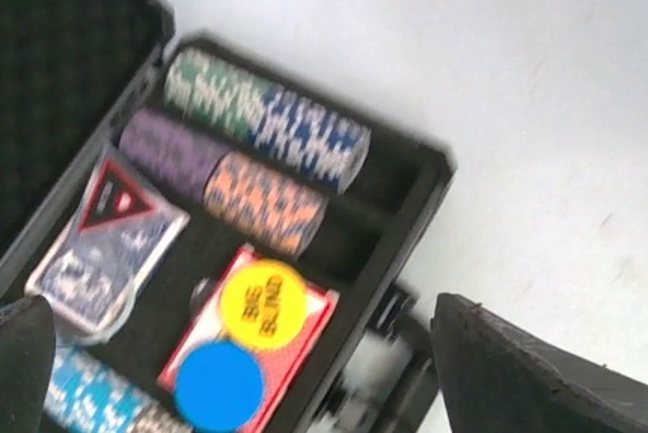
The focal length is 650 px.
> Would the poker chip at (101, 408) remain out ahead of the end effector after it moves 15 centimeters forward?
No
> Tell me how far into the scene the blue disc sits, measured from the camera. Give it in cm.
The blue disc sits about 36.2 centimeters away.
> left/right distance from the fingertips to the blue disc
Give it in cm.
Looks like 1.4 centimeters to the left.
> Is the poker chip at (101, 408) sitting left or right of the fingertips?
Easy: left.
